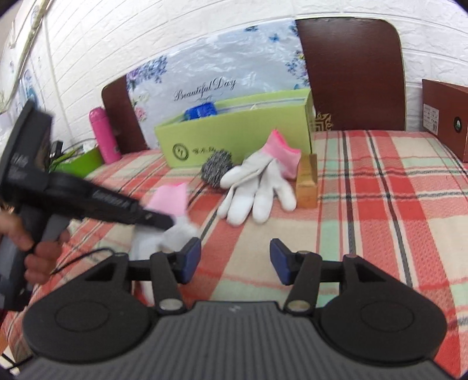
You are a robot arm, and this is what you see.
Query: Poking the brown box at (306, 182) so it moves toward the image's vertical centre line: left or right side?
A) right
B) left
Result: A
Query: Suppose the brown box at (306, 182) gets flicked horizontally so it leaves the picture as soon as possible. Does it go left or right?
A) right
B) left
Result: A
